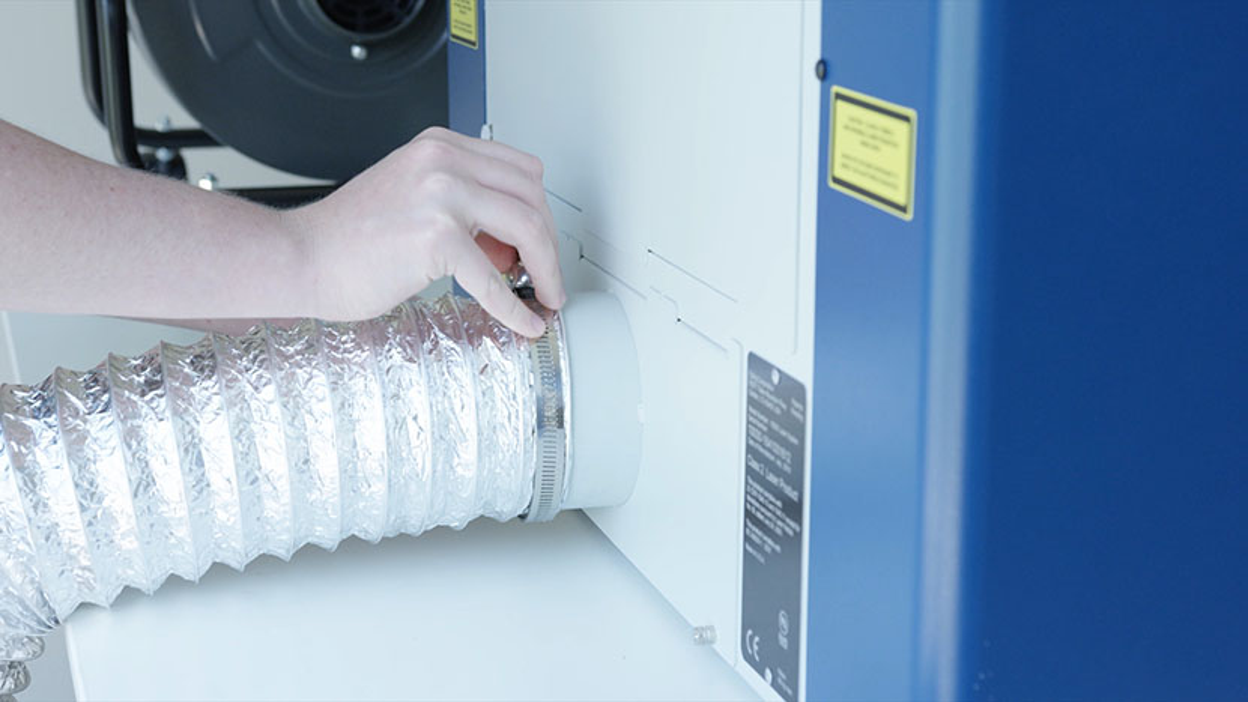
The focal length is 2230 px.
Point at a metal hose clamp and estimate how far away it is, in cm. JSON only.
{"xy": [549, 406], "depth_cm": 113.3}
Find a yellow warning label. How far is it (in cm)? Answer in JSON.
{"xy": [872, 151], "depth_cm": 88.6}
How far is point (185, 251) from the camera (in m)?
1.040
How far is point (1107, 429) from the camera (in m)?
0.886
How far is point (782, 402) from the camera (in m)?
0.990
